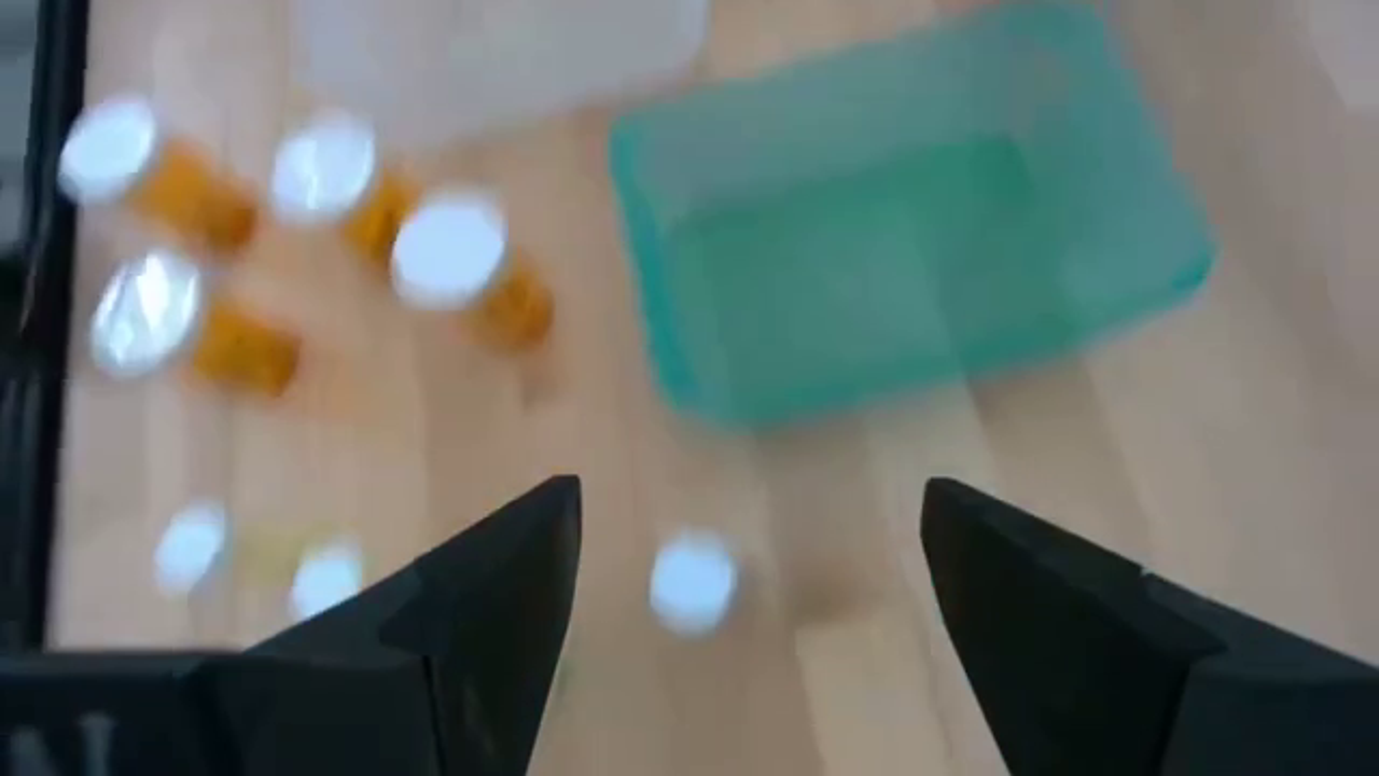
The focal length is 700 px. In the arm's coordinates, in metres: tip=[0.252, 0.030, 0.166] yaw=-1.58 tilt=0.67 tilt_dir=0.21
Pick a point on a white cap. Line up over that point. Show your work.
White cap: at (453, 238)
Spot straight below the gripper: (788, 564)
Offset right in the image ≈ -0.107 m
Offset up in the image ≈ 0.105 m
Image right, in the arm's axes = (cos(yaw), sin(yaw)) = (cos(-1.58), sin(-1.58)) = (-0.009, -1.000)
Image up, in the arm's axes = (-sin(yaw), cos(yaw)) = (1.000, -0.009)
Move = offset right * image right + offset up * image up = -0.107 * (-0.009, -1.000) + 0.105 * (1.000, -0.009) = (0.106, 0.106) m
Target = tip + move = (0.252, 0.030) + (0.106, 0.106) = (0.358, 0.136) m
Length of the move = sqrt(0.106^2 + 0.106^2) = 0.150 m
Already lined up (within 0.02 m)? 0.150 >= 0.02, so no
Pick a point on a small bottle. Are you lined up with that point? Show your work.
Small bottle: at (132, 164)
Spot straight below the gripper: (788, 564)
Offset right in the image ≈ -0.266 m
Offset up in the image ≈ 0.160 m
Image right, in the arm's axes = (cos(yaw), sin(yaw)) = (cos(-1.58), sin(-1.58)) = (-0.009, -1.000)
Image up, in the arm's axes = (-sin(yaw), cos(yaw)) = (1.000, -0.009)
Move = offset right * image right + offset up * image up = -0.266 * (-0.009, -1.000) + 0.160 * (1.000, -0.009) = (0.162, 0.265) m
Target = tip + move = (0.252, 0.030) + (0.162, 0.265) = (0.414, 0.295) m
Length of the move = sqrt(0.162^2 + 0.265^2) = 0.311 m
Lined up (within 0.02 m)? 0.311 >= 0.02, so no
